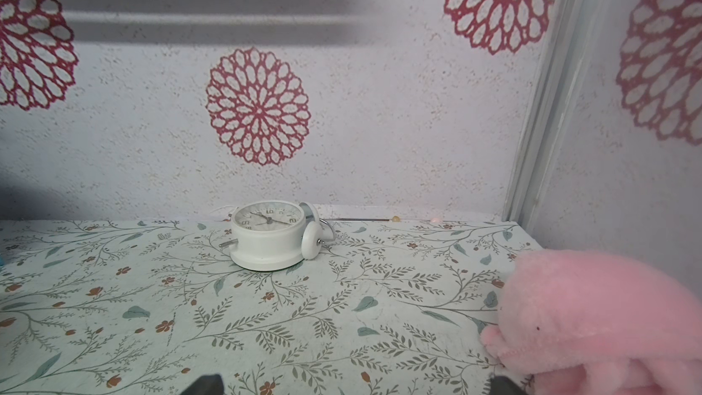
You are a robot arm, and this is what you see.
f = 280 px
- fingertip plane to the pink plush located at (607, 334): 6.4cm
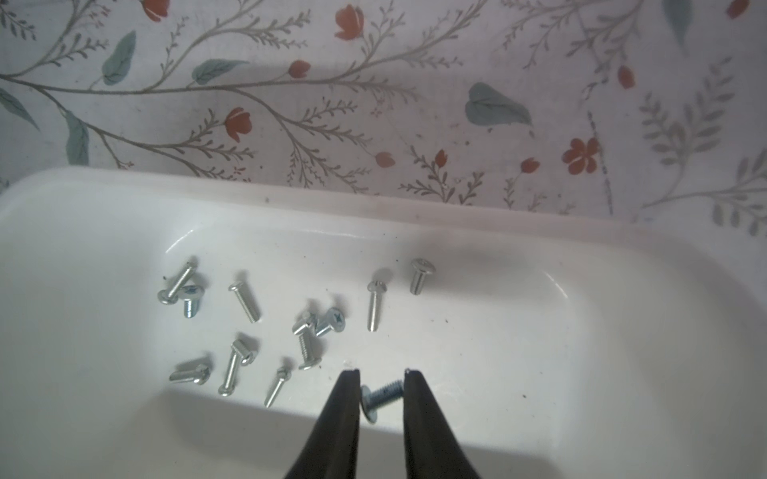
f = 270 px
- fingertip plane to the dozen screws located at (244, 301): 5.2cm
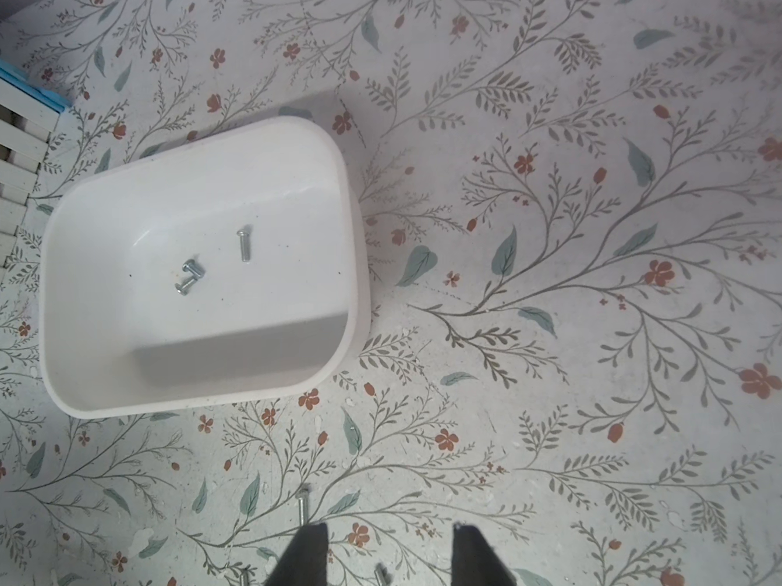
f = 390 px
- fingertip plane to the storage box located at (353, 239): 16.1cm
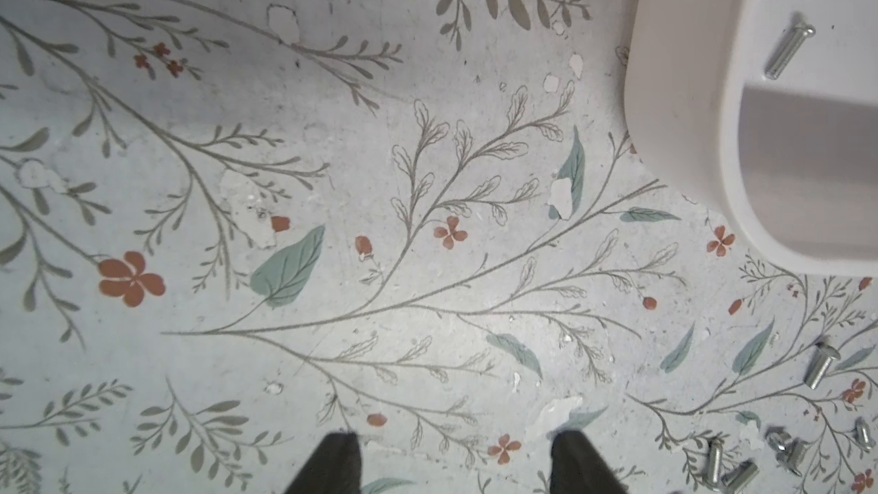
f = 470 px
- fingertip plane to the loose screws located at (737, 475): 10.0cm
